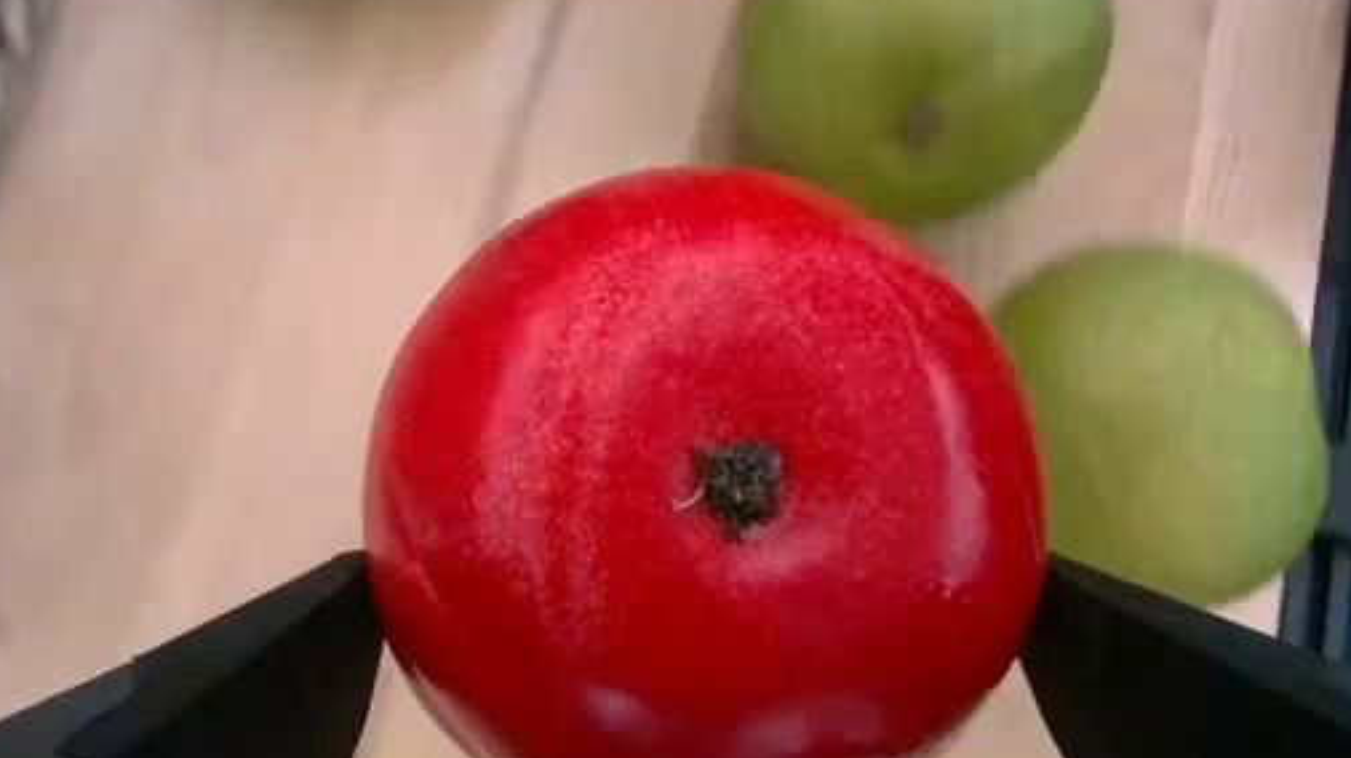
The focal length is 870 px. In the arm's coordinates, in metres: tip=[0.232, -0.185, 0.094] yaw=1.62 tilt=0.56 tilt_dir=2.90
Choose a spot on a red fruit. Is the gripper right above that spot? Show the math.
Red fruit: at (706, 481)
Going straight down, the gripper lands at: (695, 602)
Gap right in the picture ~ -0.005 m
Gap up in the picture ~ 0.011 m
Picture right, in the arm's axes = (cos(yaw), sin(yaw)) = (cos(1.62), sin(1.62)) = (-0.049, 0.999)
Picture up, in the arm's axes = (-sin(yaw), cos(yaw)) = (-0.999, -0.049)
Move = gap right * picture right + gap up * picture up = -0.005 * (-0.049, 0.999) + 0.011 * (-0.999, -0.049) = (-0.011, -0.006) m
New position = tip + move = (0.232, -0.185) + (-0.011, -0.006) = (0.221, -0.191) m
Length of the move = sqrt((-0.011)**2 + (-0.006)**2) = 0.013 m
Lined up (within 0.02 m)? 0.013 < 0.02, so yes
